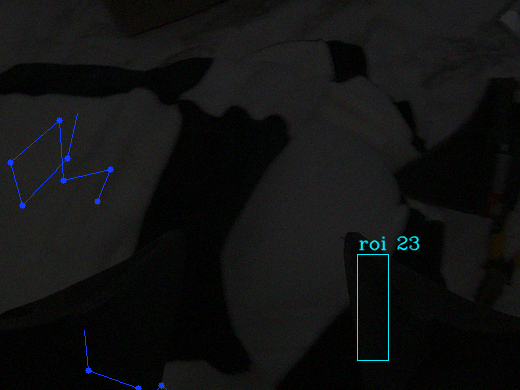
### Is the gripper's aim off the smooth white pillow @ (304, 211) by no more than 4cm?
No

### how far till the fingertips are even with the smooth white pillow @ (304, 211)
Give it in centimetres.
6.5cm along the approach axis.

